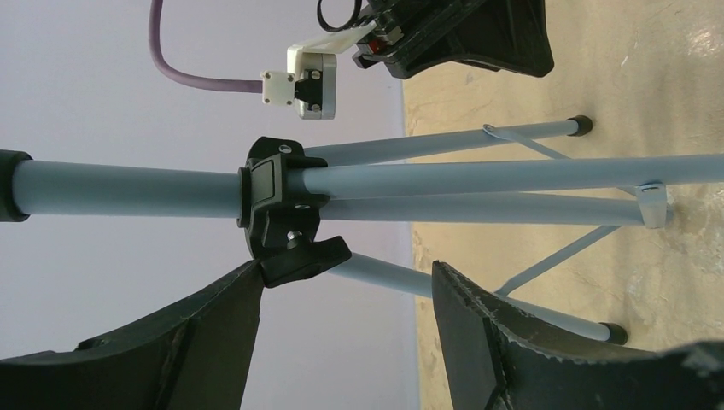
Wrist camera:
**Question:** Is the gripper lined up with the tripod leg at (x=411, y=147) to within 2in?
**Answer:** yes

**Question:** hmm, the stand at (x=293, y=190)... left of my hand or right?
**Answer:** left

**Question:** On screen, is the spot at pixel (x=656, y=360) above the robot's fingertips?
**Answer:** no

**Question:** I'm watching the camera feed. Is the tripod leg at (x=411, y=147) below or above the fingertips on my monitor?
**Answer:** above

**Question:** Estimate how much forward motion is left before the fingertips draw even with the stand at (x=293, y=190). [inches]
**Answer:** 0.5

